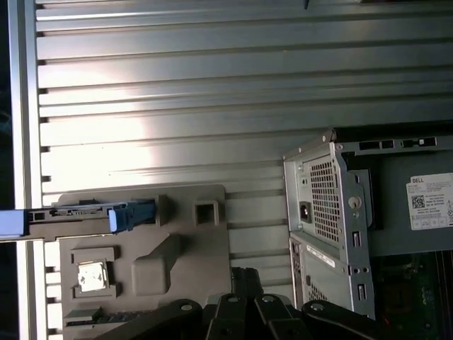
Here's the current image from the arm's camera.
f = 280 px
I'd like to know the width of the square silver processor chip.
35 mm
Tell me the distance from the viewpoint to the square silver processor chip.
347 mm
